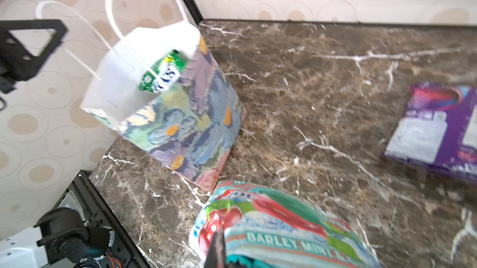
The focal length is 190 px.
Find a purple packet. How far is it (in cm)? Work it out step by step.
Pixel: (451, 132)
Edge pixels: (440, 172), (446, 85)
Size in pixels = √((446 - 440)² + (172 - 85)²) = 87 px
True size ≈ 13.6 cm
Distance = focal length × true size / size in pixels = 190 × 13.6 / 87 = 29.7 cm
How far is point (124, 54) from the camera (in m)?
0.356
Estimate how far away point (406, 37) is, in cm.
40.8
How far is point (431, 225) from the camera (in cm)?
27.2
